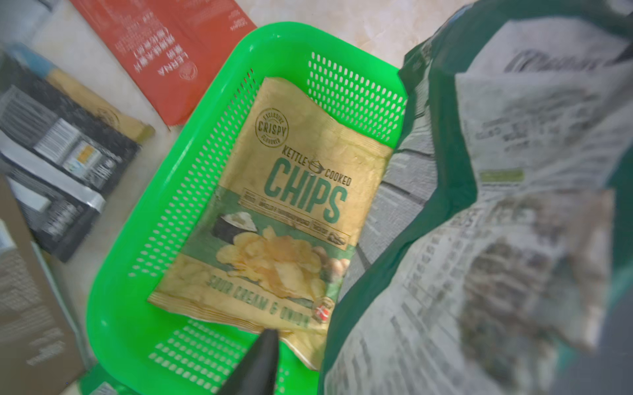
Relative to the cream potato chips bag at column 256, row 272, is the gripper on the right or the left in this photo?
right

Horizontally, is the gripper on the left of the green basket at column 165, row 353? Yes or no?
no

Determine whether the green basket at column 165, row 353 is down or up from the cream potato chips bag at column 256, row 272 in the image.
down

